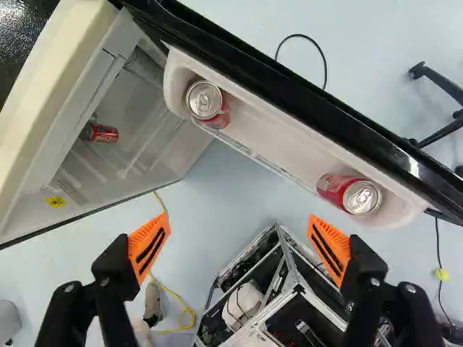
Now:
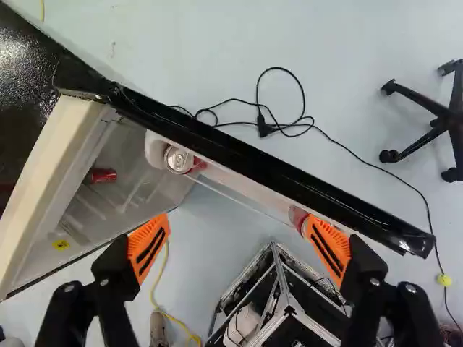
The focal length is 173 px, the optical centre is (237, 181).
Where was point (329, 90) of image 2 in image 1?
[354, 67]
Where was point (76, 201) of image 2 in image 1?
[73, 158]
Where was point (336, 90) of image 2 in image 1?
[361, 67]
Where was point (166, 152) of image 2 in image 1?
[188, 91]
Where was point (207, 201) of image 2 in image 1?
[212, 176]
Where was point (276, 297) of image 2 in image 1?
[282, 276]
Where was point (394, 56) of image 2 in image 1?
[426, 38]
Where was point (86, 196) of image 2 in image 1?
[84, 155]
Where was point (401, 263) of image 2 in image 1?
[402, 255]
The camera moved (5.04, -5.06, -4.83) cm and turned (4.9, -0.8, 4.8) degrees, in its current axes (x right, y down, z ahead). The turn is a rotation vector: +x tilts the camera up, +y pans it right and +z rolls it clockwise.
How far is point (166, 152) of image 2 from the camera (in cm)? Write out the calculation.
Same point in image 1: (188, 91)
Lens distortion: small
With the camera's turn undone = (188, 91) rotated by (-4.9, 0.8, -4.8) degrees = (186, 113)
Parallax in y = 113 − 152 = -39 px
Pixels from centre = 113 − 181 = -68 px
Depth = (focal length × move down − pixels from centre × move ahead) / parallax = (173 × (-5.06) − (-68) × (-4.83)) / (-39) = (-875.38 − 328.44) / (-39) = -1203.82 / (-39) = 30.9 cm
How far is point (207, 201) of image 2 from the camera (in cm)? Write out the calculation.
Same point in image 1: (212, 176)
Lens distortion: small
With the camera's turn undone = (212, 176) rotated by (-4.9, 0.8, -4.8) degrees = (215, 193)
Parallax in x = 215 − 207 = 8 px, too small to triangulate
Estimated depth ≈ 105.2 cm
